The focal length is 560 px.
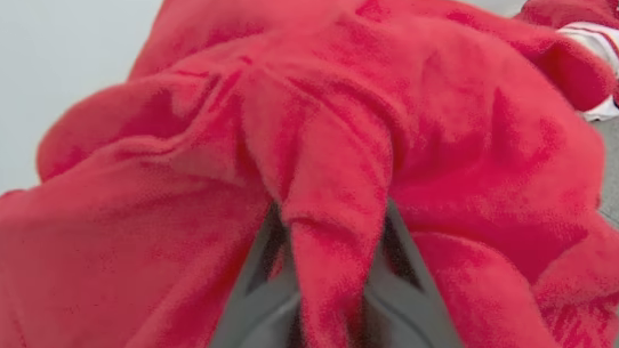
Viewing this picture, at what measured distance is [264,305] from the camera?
77 mm

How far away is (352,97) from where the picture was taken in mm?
89

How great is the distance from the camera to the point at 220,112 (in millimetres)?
93

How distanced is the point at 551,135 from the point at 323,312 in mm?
55

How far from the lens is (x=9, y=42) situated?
0.479 m

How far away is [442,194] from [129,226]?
5.8 cm

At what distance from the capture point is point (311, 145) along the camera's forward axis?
86 mm

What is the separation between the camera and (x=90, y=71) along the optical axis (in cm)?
54.2

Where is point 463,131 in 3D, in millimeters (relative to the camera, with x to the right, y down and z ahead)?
(27, -7, 97)

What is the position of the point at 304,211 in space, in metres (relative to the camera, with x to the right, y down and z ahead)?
(-0.001, 0.006, 0.082)

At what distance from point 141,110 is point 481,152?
2.47 inches

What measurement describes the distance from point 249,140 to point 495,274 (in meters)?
0.045

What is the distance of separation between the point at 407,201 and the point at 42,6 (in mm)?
480

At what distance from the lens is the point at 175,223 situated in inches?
3.99

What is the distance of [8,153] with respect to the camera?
1.755ft

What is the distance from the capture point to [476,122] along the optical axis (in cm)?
9.8

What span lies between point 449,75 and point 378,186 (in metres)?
0.027

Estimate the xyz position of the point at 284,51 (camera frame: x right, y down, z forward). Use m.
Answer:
(-0.004, -0.021, 0.093)
